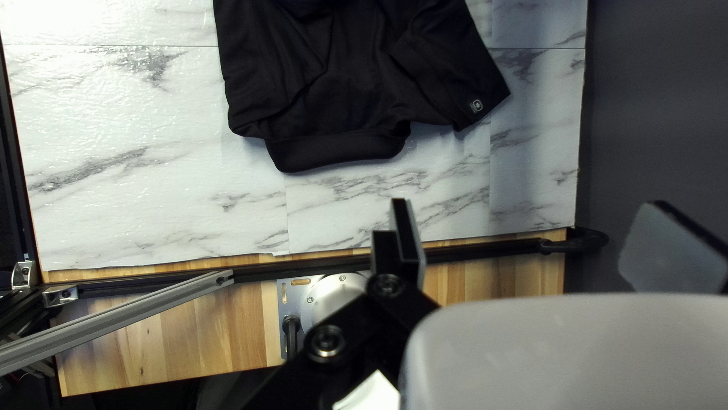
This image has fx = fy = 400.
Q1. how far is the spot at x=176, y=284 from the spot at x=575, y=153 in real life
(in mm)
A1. ~617 millimetres

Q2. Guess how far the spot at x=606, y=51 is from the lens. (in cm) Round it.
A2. ~60 centimetres

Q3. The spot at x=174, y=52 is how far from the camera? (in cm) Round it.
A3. ~49 centimetres

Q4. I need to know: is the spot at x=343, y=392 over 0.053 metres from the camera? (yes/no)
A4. yes

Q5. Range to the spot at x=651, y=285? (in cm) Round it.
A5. ~13 centimetres

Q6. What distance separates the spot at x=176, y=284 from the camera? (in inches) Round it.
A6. ~21 inches

